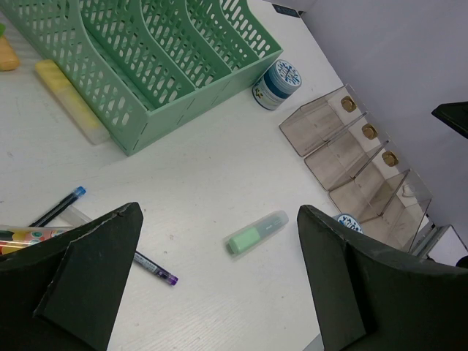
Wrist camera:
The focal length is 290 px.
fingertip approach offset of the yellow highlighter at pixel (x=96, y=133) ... 0.18 meters
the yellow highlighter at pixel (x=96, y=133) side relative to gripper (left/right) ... left
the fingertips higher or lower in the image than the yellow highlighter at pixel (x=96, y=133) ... lower
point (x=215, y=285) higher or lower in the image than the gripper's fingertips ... lower
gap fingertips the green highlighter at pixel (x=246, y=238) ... 0.24 meters
